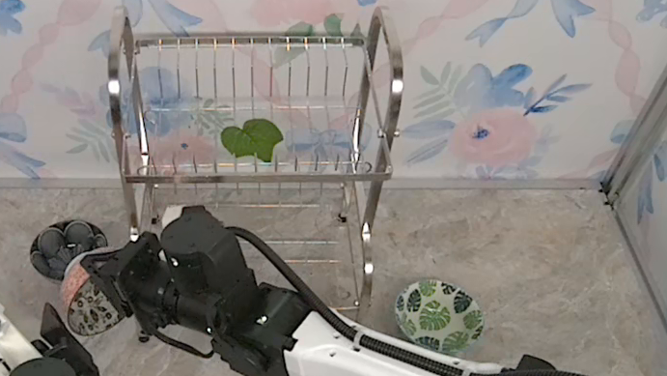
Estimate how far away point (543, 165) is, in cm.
124.3
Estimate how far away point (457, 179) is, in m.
1.273
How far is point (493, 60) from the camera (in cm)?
108.1
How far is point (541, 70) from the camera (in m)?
1.108
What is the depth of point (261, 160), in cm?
87.7
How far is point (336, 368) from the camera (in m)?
0.603
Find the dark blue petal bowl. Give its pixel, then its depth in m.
(64, 238), 1.108 m
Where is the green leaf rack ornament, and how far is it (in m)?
(257, 135), 0.903 m
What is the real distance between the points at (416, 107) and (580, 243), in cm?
34.1
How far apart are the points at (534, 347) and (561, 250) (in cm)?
20.0
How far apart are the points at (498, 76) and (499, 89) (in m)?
0.025
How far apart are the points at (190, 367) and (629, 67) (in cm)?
79.8
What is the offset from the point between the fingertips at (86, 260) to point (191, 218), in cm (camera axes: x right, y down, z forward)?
12.6, -3.9, -14.7
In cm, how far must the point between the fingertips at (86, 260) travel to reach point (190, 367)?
27.1
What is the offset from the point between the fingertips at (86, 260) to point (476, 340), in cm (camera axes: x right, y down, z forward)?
49.8, 11.0, 17.4
